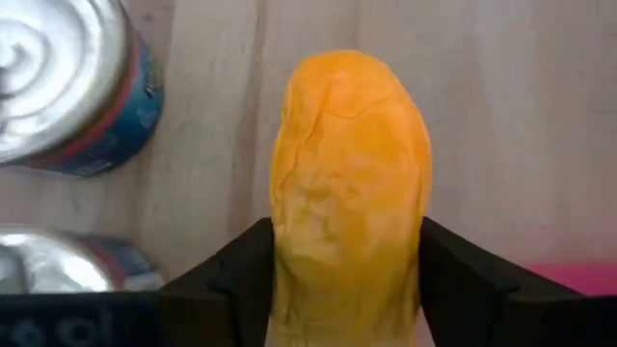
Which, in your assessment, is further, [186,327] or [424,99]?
[424,99]

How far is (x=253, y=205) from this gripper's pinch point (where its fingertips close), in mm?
49

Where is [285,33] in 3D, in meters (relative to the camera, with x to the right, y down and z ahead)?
(-0.012, -0.072, 0.159)

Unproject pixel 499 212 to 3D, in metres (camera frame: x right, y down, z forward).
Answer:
(0.087, 0.017, 0.143)

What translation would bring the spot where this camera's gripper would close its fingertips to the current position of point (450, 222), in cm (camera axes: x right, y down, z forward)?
(5.3, 0.3, 3.3)

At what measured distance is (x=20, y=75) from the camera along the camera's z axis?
105 mm

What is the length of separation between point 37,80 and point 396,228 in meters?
0.126

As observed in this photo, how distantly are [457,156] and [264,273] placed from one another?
0.111 metres

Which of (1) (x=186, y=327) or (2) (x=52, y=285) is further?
(2) (x=52, y=285)

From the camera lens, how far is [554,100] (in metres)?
0.155

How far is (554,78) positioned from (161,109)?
19.5cm

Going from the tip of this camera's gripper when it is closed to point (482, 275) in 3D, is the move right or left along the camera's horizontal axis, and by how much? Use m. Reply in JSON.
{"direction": "right", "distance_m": 0.025}

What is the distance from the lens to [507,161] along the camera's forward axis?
14.8 cm

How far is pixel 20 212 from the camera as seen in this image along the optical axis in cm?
13.8

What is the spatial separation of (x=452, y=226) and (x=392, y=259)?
2.90 inches

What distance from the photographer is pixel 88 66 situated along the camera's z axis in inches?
4.21

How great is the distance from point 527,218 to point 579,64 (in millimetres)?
87

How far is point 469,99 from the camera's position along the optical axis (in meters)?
0.154

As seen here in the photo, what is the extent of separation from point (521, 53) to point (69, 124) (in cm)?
20.2

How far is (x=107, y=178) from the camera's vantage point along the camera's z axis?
142mm

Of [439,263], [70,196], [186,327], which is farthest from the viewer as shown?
[70,196]

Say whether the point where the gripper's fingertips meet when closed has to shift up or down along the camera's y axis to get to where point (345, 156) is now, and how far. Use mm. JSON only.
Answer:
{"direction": "up", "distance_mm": 23}

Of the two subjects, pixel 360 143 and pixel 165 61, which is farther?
pixel 165 61

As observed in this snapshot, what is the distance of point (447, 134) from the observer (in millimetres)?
150

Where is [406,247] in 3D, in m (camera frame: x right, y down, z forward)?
(0.026, 0.019, 0.083)

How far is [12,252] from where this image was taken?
0.095 meters

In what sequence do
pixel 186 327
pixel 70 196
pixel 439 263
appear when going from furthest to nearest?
pixel 70 196 → pixel 439 263 → pixel 186 327
